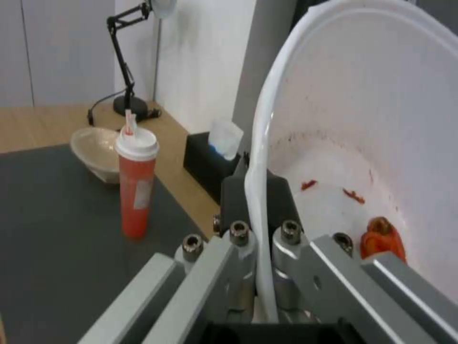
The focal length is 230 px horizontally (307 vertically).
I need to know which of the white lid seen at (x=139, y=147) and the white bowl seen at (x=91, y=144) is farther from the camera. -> white bowl
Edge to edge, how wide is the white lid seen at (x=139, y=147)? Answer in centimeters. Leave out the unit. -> 8.7
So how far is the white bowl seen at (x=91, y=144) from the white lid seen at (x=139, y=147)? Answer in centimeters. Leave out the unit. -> 32.3
